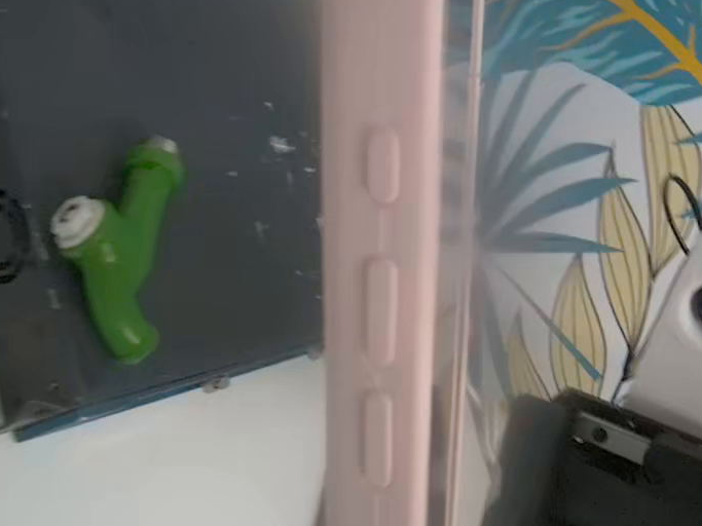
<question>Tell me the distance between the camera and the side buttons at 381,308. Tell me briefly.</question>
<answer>Somewhere near 70 mm.</answer>
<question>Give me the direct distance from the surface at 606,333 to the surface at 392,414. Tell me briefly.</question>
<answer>I get 746 mm.</answer>
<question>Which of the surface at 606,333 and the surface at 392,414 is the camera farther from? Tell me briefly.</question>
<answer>The surface at 606,333, by depth.</answer>
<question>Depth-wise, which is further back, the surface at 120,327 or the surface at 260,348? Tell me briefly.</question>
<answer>The surface at 260,348 sits farther back.</answer>
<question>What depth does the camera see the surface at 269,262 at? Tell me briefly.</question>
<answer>The camera is 432 mm from the surface at 269,262.</answer>
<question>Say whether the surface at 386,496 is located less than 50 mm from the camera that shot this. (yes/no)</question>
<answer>no</answer>
